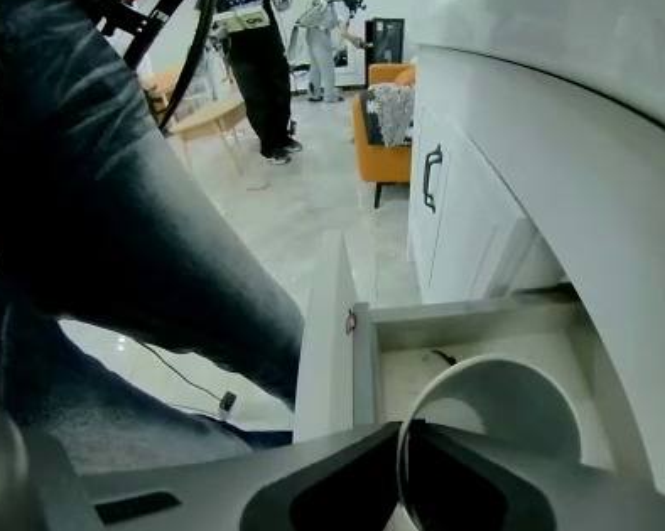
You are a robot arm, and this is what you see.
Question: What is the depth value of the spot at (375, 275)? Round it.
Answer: 101 centimetres

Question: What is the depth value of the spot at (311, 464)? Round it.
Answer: 6 centimetres

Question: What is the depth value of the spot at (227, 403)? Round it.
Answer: 51 centimetres

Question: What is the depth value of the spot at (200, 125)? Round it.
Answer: 177 centimetres

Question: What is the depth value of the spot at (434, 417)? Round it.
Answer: 11 centimetres

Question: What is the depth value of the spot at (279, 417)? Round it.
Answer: 72 centimetres

